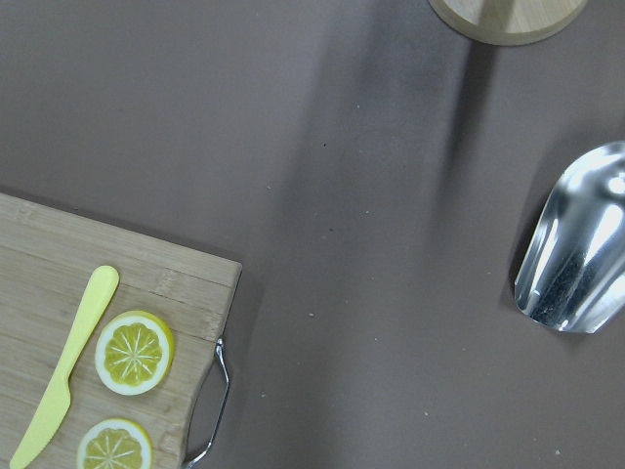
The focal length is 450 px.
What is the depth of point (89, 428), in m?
0.352
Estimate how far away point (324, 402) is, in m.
0.361
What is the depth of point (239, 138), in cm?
39.2
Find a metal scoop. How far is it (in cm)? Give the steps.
Position in the image: (569, 283)
Edge pixels: (569, 166), (569, 331)
Span in pixels = 331 − 166 = 165 px
Actual span ≈ 12.5 cm
Distance = focal length × actual span ÷ span in pixels = 450 × 12.5 ÷ 165 = 34.1 cm
